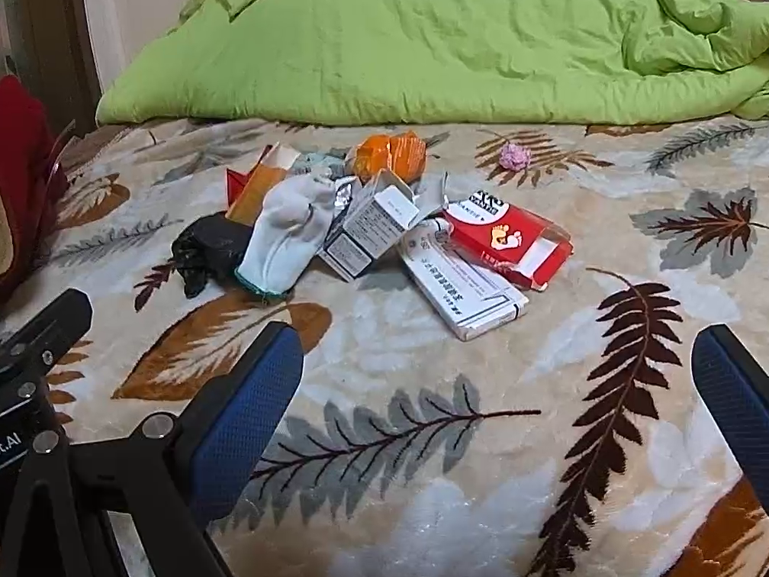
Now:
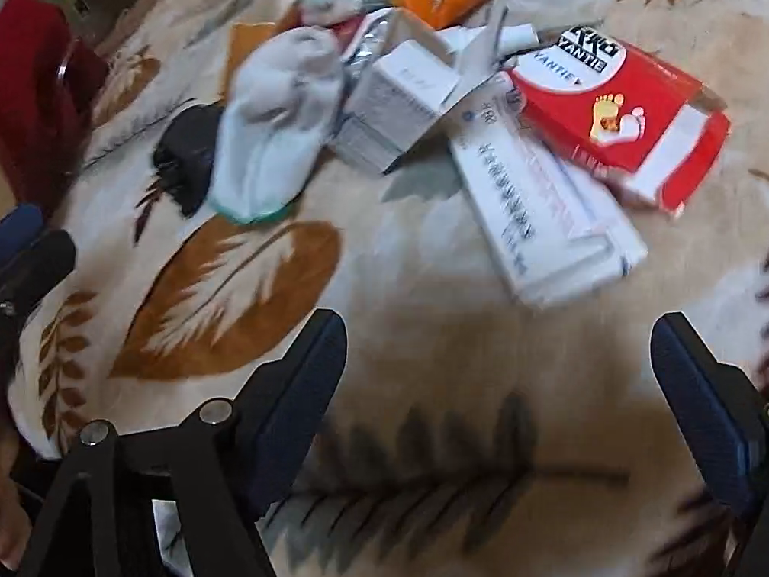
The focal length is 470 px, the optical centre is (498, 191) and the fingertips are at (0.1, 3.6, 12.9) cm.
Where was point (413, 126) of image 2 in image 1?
[386, 239]
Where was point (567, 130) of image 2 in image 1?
[477, 242]
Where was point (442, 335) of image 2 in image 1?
[409, 353]
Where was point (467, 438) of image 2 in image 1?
[437, 402]
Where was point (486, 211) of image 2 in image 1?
[431, 289]
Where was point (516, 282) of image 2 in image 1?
[454, 320]
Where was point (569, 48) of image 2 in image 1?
[476, 201]
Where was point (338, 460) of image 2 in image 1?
[345, 429]
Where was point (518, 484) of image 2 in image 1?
[472, 424]
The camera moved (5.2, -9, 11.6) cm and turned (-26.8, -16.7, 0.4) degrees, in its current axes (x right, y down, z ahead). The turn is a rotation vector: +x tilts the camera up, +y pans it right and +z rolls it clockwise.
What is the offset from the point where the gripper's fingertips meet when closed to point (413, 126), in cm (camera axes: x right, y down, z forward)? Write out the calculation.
Same point in image 1: (386, 239)
Lens distortion: small
Without the rotation = (386, 239) rotated by (26.8, 16.7, -0.4) degrees = (525, 11)
Disparity in y = 11 - 126 = -115 px
Pixels from centre = 11 - 191 = -180 px
Depth = (focal length × move down - pixels from centre × move ahead) / disparity = (470 × (-9) - (-180) × 11.6) / (-115) = (-4230 - (-2088)) / (-115) = -2142 / (-115) = 18.6 cm
Right of the camera = (x - centre x) × depth / focal length = (413 - 498) × 18.6 / 470 = -3.4 cm
Down from the camera = (y - centre y) × depth / focal length = (126 - 191) × 18.6 / 470 = -2.6 cm
From the fingertips = (right, down, depth) - fingertips = (-3.4, -2.6, 18.6) - (0.1, 3.6, 12.9) = (-3.5, -6.2, 5.7) cm
Between the fingers? no
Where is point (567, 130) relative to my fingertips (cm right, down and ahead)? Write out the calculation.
Same point in image 1: (477, 242)
Lens distortion: small
Without the rotation = (477, 242) rotated by (26.8, 16.7, -0.4) degrees = (622, 10)
Disparity in y = 10 - 130 = -120 px
Pixels from centre = 10 - 191 = -181 px
Depth = (focal length × move down - pixels from centre × move ahead) / disparity = (470 × (-9) - (-181) × 11.6) / (-120) = (-4230 - (-2099.6)) / (-120) = -2130.4 / (-120) = 17.8 cm
Right of the camera = (x - centre x) × depth / focal length = (567 - 498) × 17.8 / 470 = 2.6 cm
Down from the camera = (y - centre y) × depth / focal length = (130 - 191) × 17.8 / 470 = -2.3 cm
From the fingertips = (right, down, depth) - fingertips = (2.6, -2.3, 17.8) - (0.1, 3.6, 12.9) = (2.5, -5.9, 4.9) cm
Between the fingers? no
